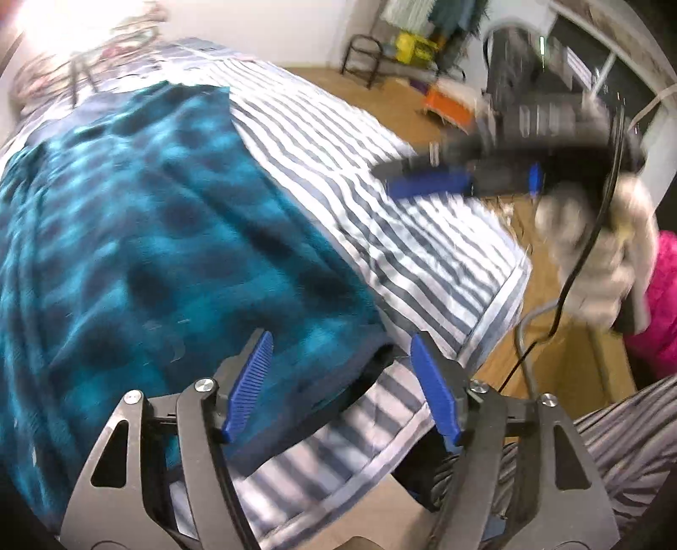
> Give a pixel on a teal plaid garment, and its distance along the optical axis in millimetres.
<140, 236>, 166 millimetres
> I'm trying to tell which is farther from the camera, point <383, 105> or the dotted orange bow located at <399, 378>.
dotted orange bow not visible
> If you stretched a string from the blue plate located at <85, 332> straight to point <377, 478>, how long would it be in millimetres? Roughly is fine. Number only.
not in the image
